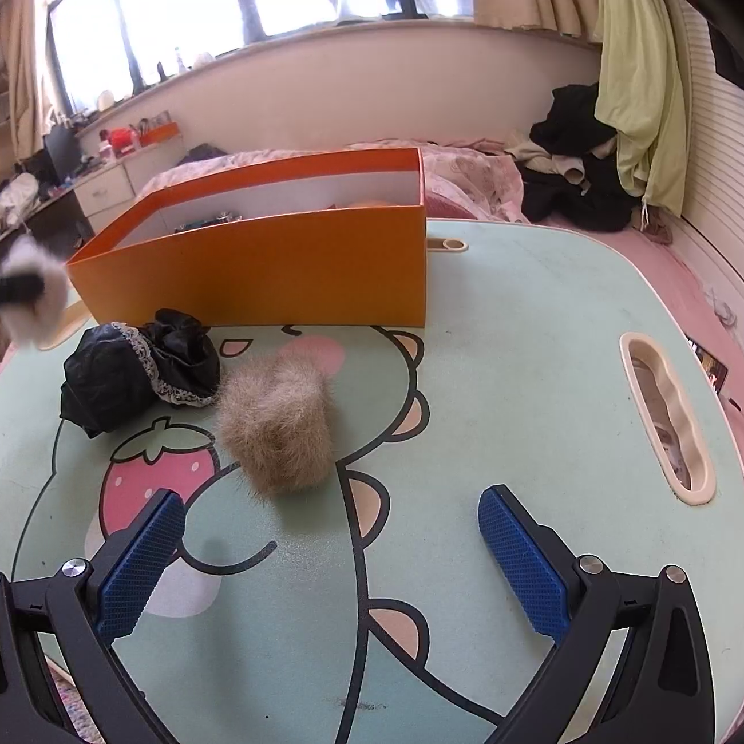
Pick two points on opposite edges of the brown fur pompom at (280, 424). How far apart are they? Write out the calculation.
Physical span ~ 3.5 cm
Endpoints: (218, 427), (328, 422)
Apparent span = sqrt((328 - 218)**2 + (427 - 422)**2) = 110 px
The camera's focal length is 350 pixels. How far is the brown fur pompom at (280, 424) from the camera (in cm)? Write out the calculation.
Distance from the camera = focal length * physical span / apparent span = 350 * 3.5 / 110 = 11.1 cm
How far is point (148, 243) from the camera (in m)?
0.163
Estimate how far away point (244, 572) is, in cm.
11.1
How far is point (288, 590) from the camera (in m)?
0.105
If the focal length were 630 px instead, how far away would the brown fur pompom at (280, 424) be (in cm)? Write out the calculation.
Distance from the camera = focal length * physical span / apparent span = 630 * 3.5 / 110 = 20.0 cm
